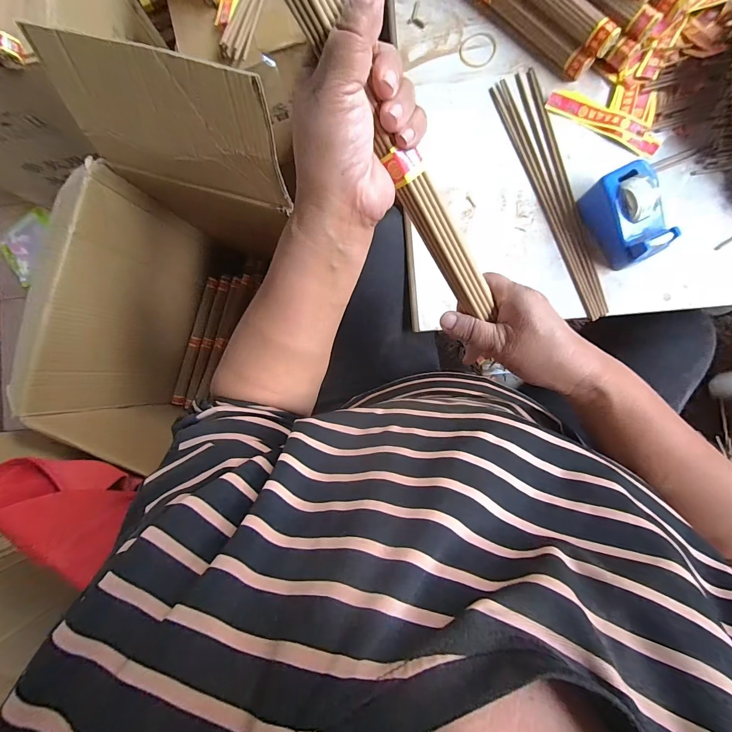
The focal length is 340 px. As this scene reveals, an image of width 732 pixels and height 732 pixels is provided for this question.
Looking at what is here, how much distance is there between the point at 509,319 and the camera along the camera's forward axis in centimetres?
25.3

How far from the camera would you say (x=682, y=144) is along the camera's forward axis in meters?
0.395

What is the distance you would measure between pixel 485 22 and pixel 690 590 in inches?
23.86

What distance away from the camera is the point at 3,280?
3.203ft

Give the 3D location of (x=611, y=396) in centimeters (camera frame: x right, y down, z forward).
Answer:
(17.0, 2.1, 23.5)

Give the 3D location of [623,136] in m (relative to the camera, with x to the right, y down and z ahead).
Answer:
(0.304, -0.271, 0.399)

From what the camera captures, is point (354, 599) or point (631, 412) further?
point (631, 412)

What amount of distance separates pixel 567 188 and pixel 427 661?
48.3cm

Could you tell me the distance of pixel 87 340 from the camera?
0.594m

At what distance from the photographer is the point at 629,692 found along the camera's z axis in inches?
5.05

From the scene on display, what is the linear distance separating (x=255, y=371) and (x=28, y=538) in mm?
401

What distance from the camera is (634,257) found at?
369 mm

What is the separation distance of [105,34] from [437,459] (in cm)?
93.6

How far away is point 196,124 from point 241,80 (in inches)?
3.78

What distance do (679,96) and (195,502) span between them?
0.638 metres

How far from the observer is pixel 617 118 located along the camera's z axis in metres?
0.400

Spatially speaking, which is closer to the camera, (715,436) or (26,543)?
(26,543)

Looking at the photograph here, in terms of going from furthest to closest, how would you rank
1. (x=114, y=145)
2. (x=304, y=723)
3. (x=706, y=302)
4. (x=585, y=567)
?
(x=114, y=145) → (x=706, y=302) → (x=585, y=567) → (x=304, y=723)

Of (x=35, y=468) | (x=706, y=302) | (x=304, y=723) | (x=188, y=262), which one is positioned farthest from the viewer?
(x=188, y=262)

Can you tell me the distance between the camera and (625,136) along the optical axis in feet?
1.309

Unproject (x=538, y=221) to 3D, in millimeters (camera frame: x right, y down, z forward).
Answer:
(211, -177, 412)

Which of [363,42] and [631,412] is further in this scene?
[631,412]

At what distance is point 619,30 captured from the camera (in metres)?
0.369
